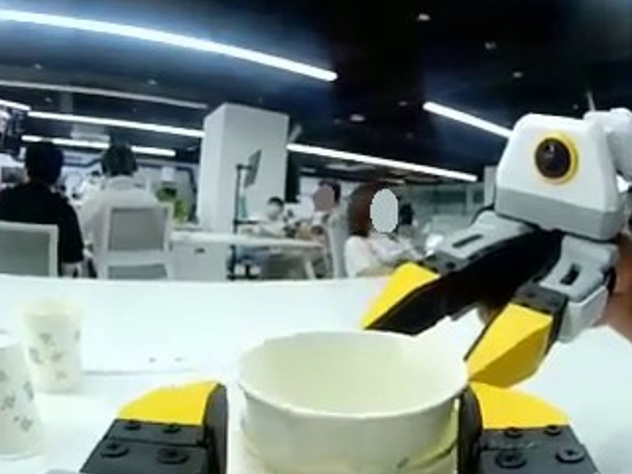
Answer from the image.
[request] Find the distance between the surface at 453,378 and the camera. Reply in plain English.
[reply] That's 0.4 feet.
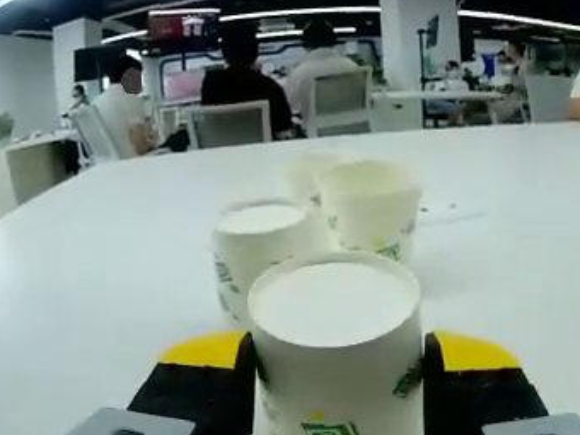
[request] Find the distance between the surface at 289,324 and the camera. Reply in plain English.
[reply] That's 0.3 feet.
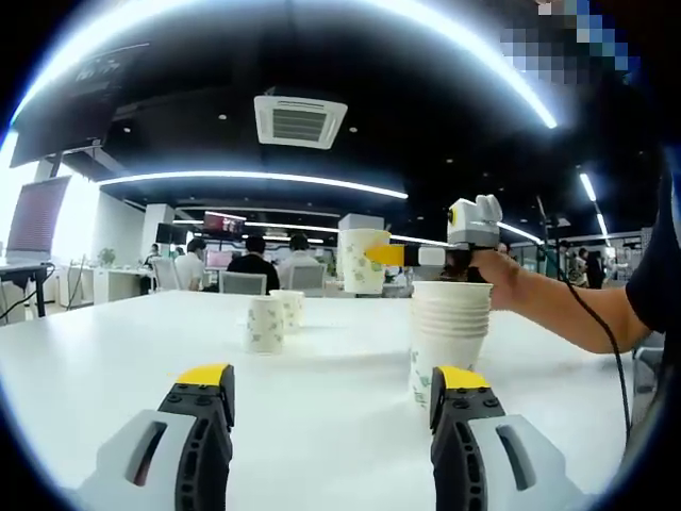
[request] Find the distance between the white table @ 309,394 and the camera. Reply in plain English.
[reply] That's 0.7 feet.
